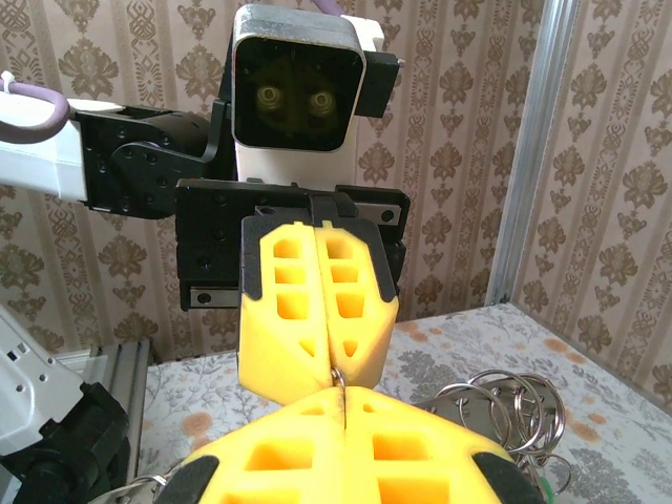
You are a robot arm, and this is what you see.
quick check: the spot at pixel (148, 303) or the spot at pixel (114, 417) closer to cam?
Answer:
the spot at pixel (114, 417)
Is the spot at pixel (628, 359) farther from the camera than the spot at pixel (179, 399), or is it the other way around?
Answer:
the spot at pixel (628, 359)
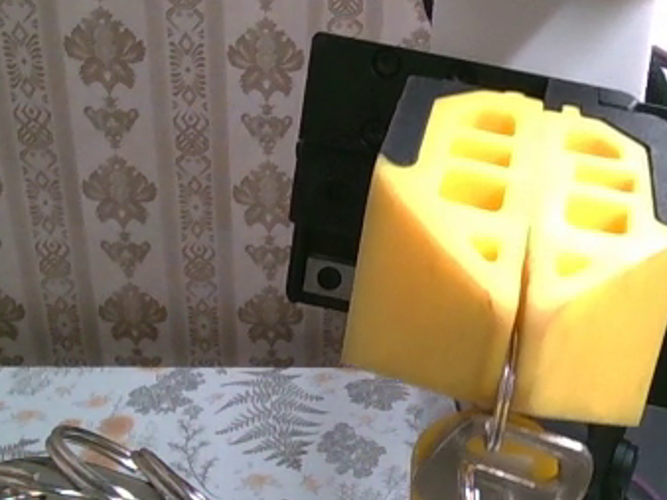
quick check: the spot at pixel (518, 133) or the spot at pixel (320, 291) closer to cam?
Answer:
the spot at pixel (518, 133)
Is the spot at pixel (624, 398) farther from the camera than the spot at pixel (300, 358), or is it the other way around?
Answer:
the spot at pixel (300, 358)
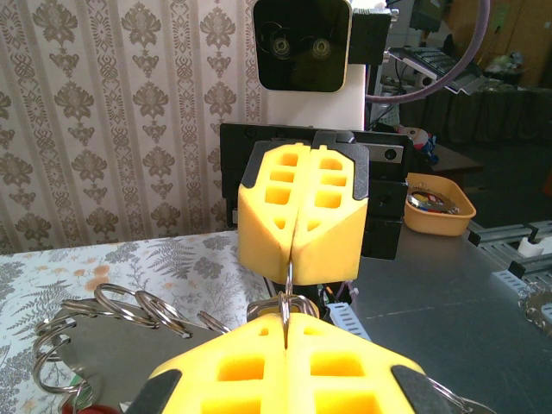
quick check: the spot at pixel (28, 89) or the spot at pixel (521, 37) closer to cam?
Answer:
the spot at pixel (28, 89)
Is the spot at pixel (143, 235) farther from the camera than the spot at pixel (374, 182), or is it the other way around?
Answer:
the spot at pixel (143, 235)
